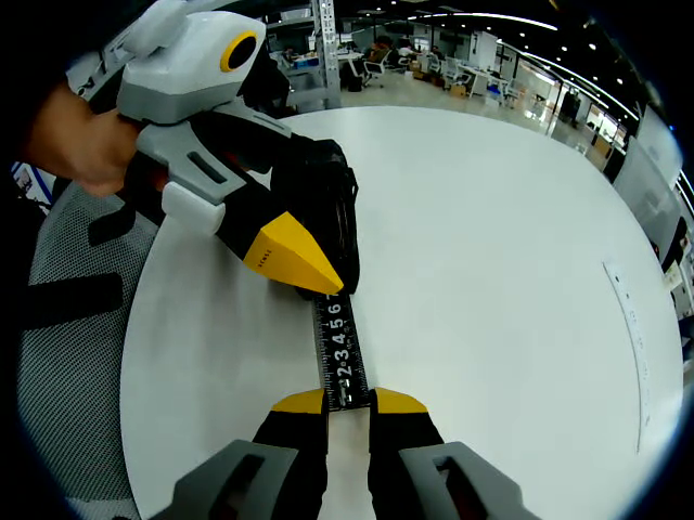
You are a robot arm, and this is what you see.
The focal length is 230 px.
Range to the blade near x=338, y=345, in cm? A rough figure will do.
=> 12
Is the surface at x=449, y=142 more distant from the camera than 42 cm?
=> No.
What's the distance from my viewpoint to the surface at x=364, y=163, in cm? A rough figure will do.
=> 25
What's the depth of the surface at x=182, y=287 in this frame, in cm? A rough figure will do.
=> 18
Camera distance of the surface at x=396, y=252, in cm? A rough figure will do.
=> 18
How much distance separates the camera from the surface at x=358, y=450, in cm? A rough figure will do.
=> 11
How far away does the surface at x=236, y=189 sit from the point where this was shot, in cm? A rough figure will do.
=> 10
How far does the camera sit from the surface at x=365, y=463, in cm? A rough figure will do.
=> 10
